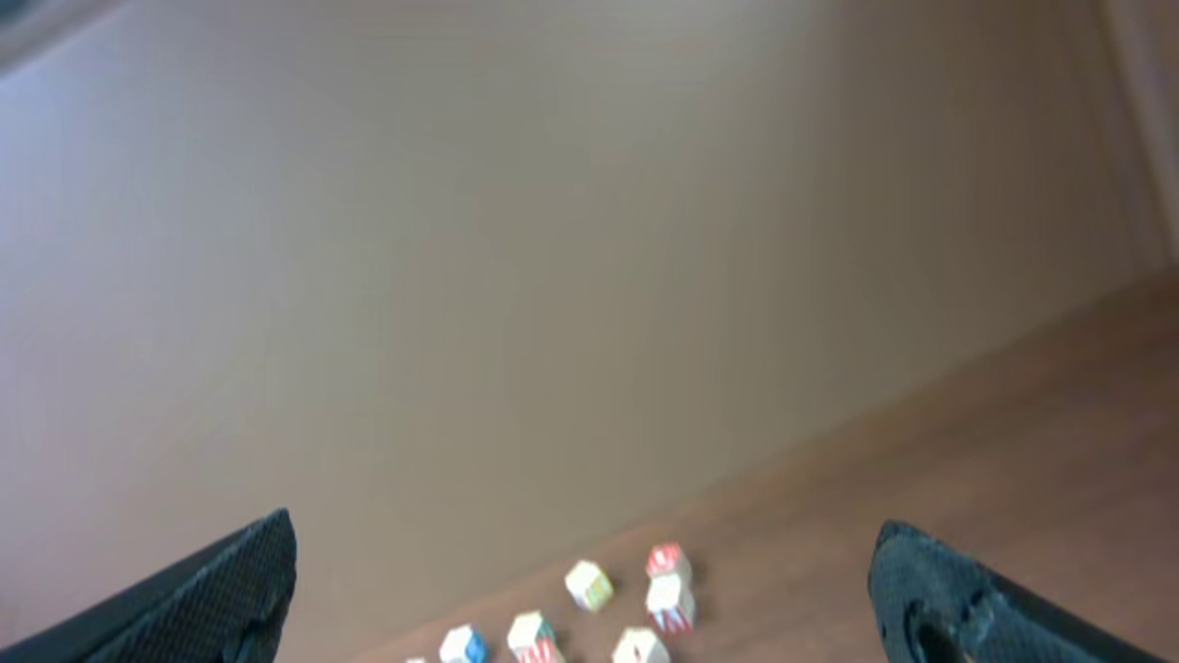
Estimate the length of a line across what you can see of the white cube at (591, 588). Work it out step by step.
True span ≈ 4.5 cm
Edge pixels: (572, 569), (605, 602)
Span in the image = sqrt((605 - 572)^2 + (602 - 569)^2) = 47 px
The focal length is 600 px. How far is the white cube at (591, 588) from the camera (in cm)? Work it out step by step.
Depth = focal length * true span / span in the image = 600 * 4.5 / 47 = 57.4 cm
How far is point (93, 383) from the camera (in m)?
0.67
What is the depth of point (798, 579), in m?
0.49
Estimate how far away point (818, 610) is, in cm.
45.5
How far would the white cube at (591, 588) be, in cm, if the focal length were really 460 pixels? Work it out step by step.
Depth = focal length * true span / span in the image = 460 * 4.5 / 47 = 44.0 cm
